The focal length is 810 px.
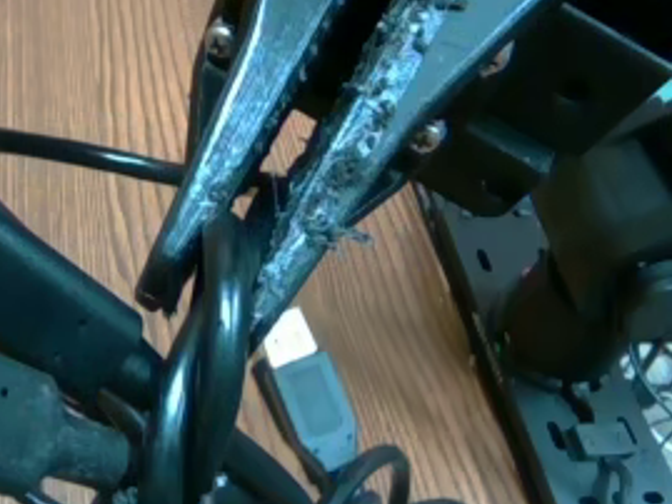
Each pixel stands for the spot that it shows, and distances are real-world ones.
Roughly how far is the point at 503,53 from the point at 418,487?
334 mm

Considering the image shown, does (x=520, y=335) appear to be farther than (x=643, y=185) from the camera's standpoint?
Yes

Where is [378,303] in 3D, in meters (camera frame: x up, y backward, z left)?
(-0.030, -0.495, -0.023)

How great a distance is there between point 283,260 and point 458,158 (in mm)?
74

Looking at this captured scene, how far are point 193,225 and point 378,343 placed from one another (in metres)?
0.383

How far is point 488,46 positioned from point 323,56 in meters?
0.023

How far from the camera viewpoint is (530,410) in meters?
0.445

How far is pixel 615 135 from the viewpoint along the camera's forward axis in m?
0.380

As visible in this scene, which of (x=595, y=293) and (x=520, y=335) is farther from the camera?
(x=520, y=335)

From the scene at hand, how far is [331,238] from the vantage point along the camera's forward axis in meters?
0.107

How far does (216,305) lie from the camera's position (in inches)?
3.77

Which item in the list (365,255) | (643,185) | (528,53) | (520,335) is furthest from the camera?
(365,255)

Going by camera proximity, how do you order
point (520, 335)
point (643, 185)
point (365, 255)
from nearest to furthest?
1. point (643, 185)
2. point (520, 335)
3. point (365, 255)

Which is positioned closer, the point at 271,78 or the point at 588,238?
the point at 271,78

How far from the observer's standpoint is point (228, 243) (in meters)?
0.099

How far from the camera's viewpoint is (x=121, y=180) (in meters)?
0.496

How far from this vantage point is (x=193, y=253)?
101 mm

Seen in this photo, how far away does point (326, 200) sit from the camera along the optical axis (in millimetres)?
106

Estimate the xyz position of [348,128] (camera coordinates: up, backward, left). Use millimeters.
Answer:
(16, -107, -1)

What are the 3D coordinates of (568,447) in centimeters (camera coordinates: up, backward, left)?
(-9.8, -43.6, -11.3)

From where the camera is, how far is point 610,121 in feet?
0.530

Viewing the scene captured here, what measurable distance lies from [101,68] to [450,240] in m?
0.266

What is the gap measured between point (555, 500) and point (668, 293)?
124 mm
